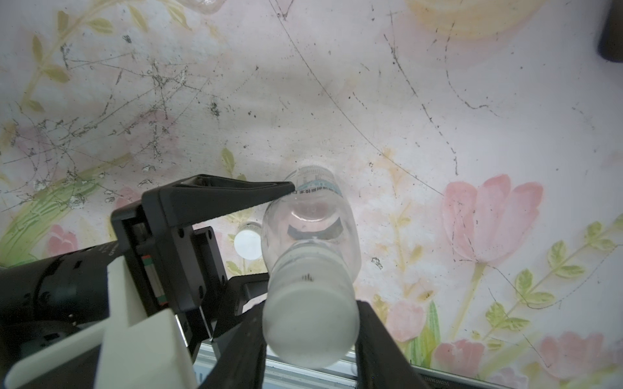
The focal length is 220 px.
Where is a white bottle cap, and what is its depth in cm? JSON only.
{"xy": [247, 241], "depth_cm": 26.6}
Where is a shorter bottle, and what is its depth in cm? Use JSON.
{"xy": [314, 282], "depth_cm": 8.3}
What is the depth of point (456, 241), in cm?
25.5
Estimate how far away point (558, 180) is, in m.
0.228
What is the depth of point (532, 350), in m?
0.283
